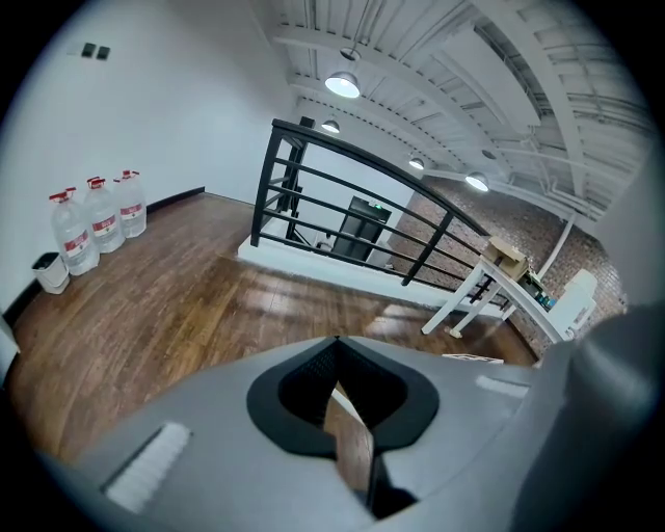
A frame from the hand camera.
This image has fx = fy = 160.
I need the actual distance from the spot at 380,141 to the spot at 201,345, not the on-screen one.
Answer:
The Euclidean distance from the spot at 380,141 to the spot at 201,345 measures 674 centimetres.
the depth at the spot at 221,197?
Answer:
Along the camera's viewing axis, the spot at 221,197 is 196 centimetres out.
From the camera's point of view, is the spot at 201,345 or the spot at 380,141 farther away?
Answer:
Of the spot at 380,141 and the spot at 201,345, the more remote from the camera is the spot at 380,141.
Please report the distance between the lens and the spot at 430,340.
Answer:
Relative to the camera, the spot at 430,340 sits at a depth of 110 centimetres.
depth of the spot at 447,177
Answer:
From the lens, the spot at 447,177 is about 431 centimetres away.
